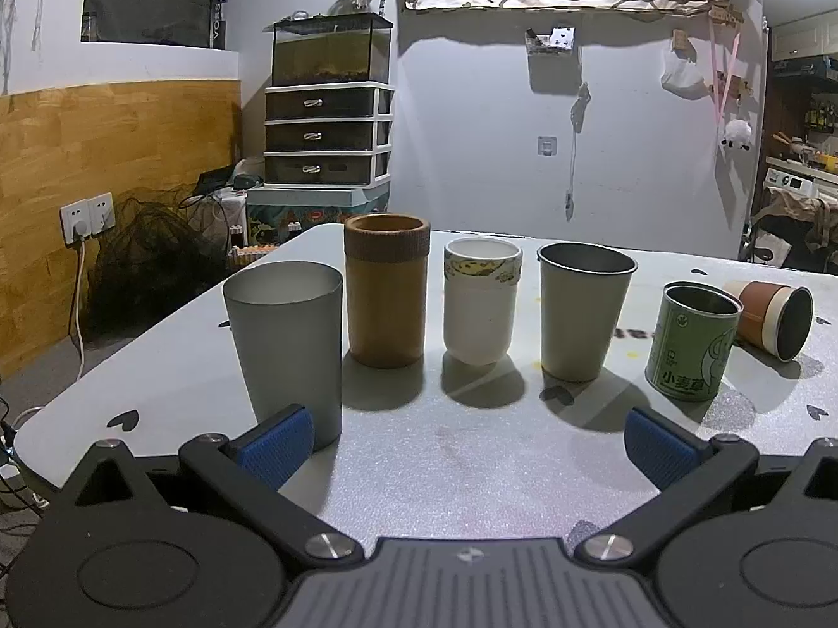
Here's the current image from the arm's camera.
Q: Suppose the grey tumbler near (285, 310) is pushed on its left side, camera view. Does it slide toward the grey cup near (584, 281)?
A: yes
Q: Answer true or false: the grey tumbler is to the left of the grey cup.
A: true
